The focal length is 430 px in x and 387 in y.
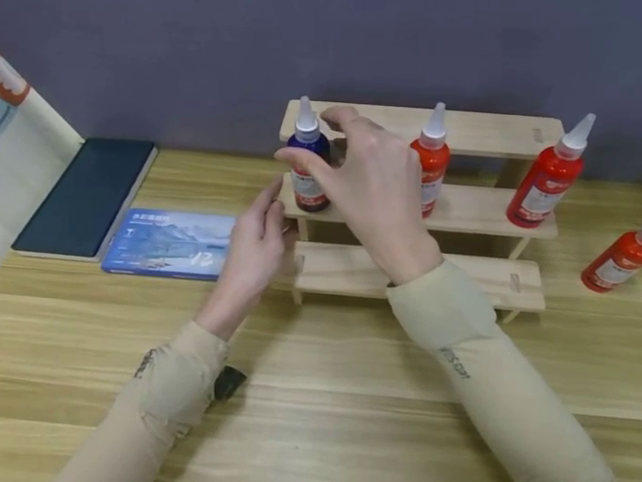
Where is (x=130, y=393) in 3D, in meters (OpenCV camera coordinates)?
(-0.154, 0.137, 0.366)

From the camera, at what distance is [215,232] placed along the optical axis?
0.560m

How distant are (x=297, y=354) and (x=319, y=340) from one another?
3.0 cm

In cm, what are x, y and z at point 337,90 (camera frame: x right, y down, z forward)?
(1.8, -18.1, 45.9)

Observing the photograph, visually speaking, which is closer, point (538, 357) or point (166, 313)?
point (538, 357)

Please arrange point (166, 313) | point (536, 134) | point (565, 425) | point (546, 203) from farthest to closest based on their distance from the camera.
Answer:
point (166, 313) > point (536, 134) > point (546, 203) > point (565, 425)

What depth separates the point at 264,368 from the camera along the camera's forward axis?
1.545 ft

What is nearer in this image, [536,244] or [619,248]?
[619,248]

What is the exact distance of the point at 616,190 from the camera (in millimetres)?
598

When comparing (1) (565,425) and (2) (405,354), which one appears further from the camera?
(2) (405,354)

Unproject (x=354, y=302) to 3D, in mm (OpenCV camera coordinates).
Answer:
(39, 81, 507)

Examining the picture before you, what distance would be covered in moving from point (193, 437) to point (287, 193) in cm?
28.5

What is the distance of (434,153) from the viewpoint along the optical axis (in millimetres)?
371

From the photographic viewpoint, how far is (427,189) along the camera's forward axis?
0.393 meters

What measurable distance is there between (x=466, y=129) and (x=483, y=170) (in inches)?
8.78

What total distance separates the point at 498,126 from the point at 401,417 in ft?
1.151

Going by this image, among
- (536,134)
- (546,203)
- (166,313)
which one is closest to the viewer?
(546,203)

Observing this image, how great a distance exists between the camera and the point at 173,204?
0.598 metres

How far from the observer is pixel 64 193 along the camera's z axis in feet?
1.969

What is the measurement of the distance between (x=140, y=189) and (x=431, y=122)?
442 millimetres

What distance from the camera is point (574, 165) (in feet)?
1.168

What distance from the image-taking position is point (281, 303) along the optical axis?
1.680ft

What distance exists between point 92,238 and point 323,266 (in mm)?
296
